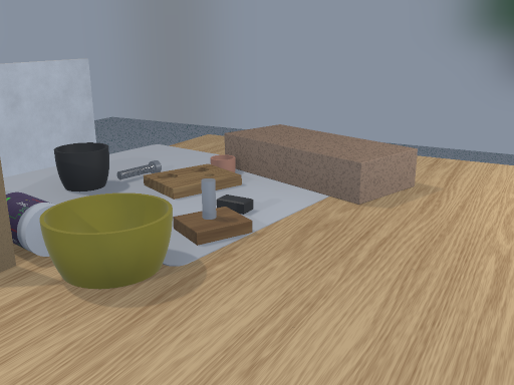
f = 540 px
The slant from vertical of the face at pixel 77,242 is 3°.
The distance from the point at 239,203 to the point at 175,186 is 10.2 centimetres.
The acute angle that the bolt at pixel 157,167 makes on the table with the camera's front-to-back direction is 40°.
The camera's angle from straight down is 73°.
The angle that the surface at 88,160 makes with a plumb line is 2°.
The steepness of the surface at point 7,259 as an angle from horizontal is 90°.
